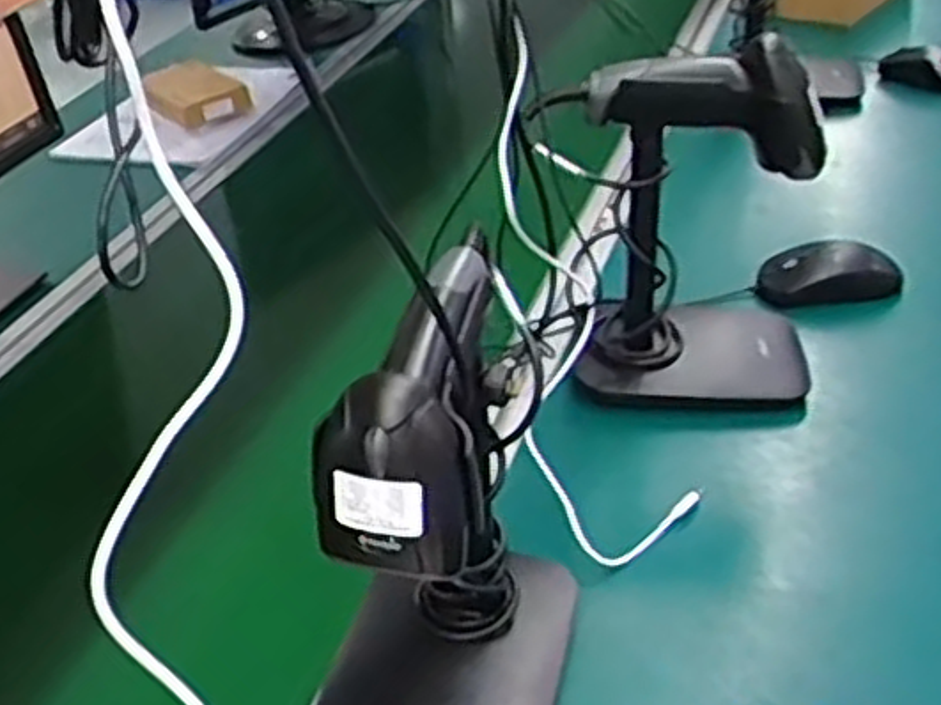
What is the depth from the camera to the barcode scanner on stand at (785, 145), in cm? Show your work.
Opposite edges: (762, 32), (745, 410)
Physical span across the line of sight: about 25.5 cm
Apparent span = sqrt((762 - 745)^2 + (410 - 32)^2) = 378 px
Focal length: about 1110 px
Distance = focal length * physical span / apparent span = 1110 * 25.5 / 378 = 74.9 cm
